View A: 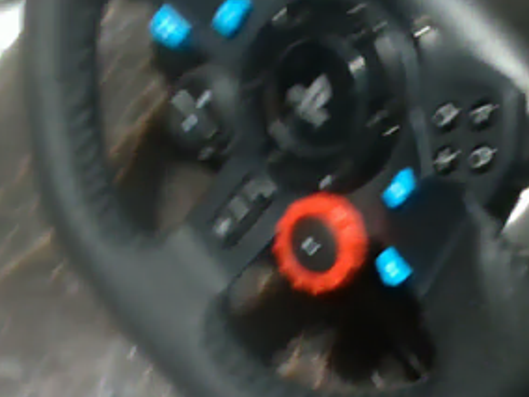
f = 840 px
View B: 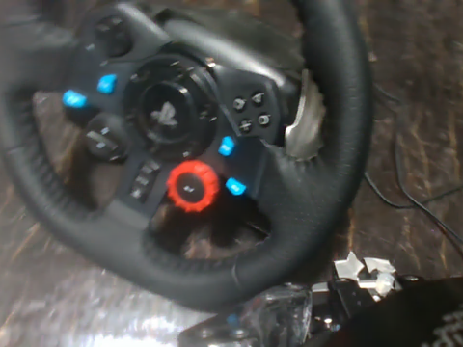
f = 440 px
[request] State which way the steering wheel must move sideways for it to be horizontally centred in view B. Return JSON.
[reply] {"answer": "right"}
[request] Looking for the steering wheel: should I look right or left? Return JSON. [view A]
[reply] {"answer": "right"}
